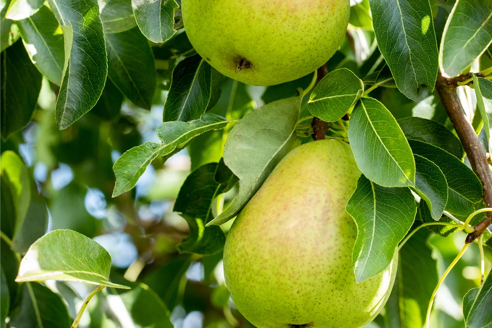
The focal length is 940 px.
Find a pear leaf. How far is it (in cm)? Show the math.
Pixel: (66, 260)
Endpoints: (22, 258), (110, 263)
Size in the image = √((110 - 22)² + (263 - 258)²) = 88 px
Actual size ≈ 3.8 cm
Depth = focal length × actual size / size in the image = 940 × 3.8 / 88 = 40.6 cm
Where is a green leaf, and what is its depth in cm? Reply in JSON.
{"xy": [76, 41], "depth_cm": 46.4}
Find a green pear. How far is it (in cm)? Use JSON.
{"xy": [303, 249], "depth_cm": 41.8}
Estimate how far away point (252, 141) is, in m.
0.458
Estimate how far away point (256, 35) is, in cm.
42.9
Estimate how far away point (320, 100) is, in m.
0.455
